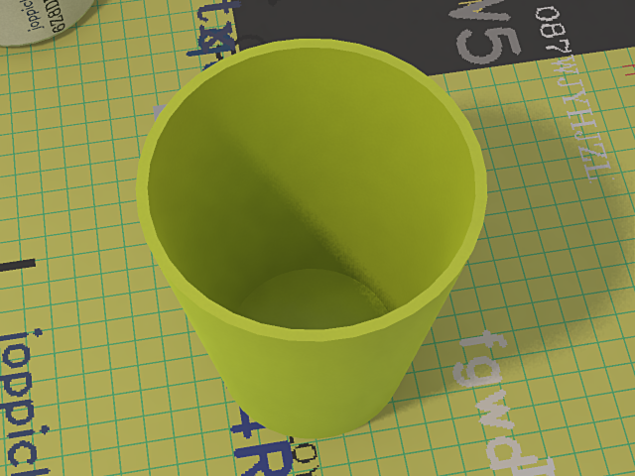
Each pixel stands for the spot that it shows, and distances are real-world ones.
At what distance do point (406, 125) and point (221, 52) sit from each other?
14.5 centimetres

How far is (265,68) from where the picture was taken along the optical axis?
0.332m

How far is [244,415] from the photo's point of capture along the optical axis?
395mm

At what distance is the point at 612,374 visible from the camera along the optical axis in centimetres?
40.2

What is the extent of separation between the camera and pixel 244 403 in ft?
1.236

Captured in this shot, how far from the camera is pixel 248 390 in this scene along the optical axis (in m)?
0.352

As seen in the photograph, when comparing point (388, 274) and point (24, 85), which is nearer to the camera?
point (388, 274)

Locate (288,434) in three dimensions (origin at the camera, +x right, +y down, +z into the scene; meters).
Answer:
(-0.009, 0.063, 0.390)

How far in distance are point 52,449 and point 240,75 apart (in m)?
0.142

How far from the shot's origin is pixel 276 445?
390 millimetres

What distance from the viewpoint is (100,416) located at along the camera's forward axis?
395 mm

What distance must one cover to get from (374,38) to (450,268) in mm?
190

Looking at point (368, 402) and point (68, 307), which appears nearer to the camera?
point (368, 402)

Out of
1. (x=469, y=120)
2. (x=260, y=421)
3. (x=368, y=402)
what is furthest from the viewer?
(x=469, y=120)

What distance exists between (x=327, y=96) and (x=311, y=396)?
84mm

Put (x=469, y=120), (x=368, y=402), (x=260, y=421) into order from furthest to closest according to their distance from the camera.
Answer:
(x=469, y=120), (x=260, y=421), (x=368, y=402)

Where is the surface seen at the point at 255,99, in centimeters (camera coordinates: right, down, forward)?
(-1.7, -3.9, 34.0)

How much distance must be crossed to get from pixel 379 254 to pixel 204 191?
0.069m

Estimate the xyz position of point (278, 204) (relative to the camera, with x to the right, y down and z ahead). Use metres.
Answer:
(-0.012, -0.010, 0.383)

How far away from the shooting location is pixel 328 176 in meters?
0.373

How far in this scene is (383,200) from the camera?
1.218 feet

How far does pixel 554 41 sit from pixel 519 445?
0.536ft
